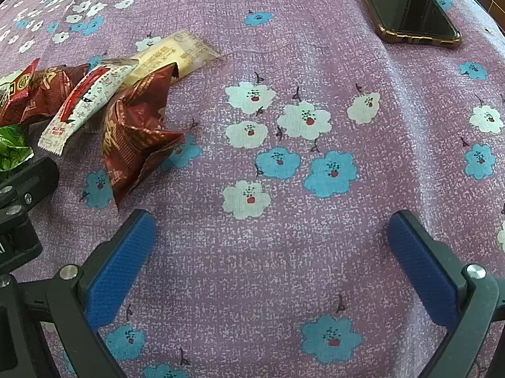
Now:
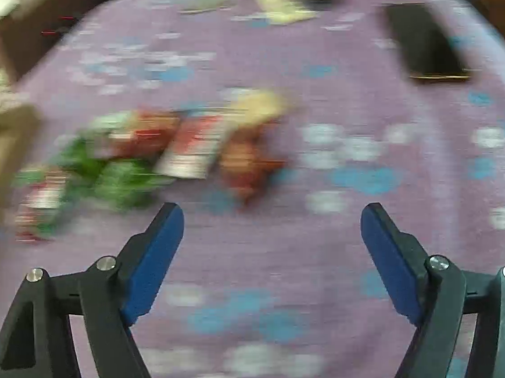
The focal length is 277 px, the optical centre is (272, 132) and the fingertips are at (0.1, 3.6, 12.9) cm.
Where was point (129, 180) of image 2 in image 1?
[2, 155]
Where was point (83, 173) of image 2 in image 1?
out of view
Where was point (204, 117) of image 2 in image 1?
[95, 71]
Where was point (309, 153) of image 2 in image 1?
[232, 123]
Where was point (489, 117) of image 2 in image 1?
[482, 94]
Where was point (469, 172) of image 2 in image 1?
[458, 162]
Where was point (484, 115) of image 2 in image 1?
[476, 90]
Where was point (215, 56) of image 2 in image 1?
[136, 3]
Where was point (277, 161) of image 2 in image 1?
[175, 134]
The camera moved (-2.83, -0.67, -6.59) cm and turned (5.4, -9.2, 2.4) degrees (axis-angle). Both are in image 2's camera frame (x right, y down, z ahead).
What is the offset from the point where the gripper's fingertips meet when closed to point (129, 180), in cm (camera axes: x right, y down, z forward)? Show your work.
In image 1: (2, 155)
Lens distortion: too large to triangulate
Depth ≈ 18.9 cm
Right of the camera ≈ -11.0 cm
Down from the camera ≈ 3.8 cm
From the fingertips = (right, down, depth) - fingertips = (-11.0, 3.8, 18.9) - (0.1, 3.6, 12.9) = (-11.1, 0.2, 6.0) cm
Between the fingers? no
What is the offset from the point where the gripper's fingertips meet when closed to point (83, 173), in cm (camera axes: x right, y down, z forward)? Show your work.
In image 1: out of view, so can't triangulate
Depth ≈ 20.7 cm
Right of the camera ≈ -17.3 cm
Down from the camera ≈ 3.8 cm
From the fingertips = (right, down, depth) - fingertips = (-17.3, 3.8, 20.7) - (0.1, 3.6, 12.9) = (-17.4, 0.2, 7.8) cm
Between the fingers? no
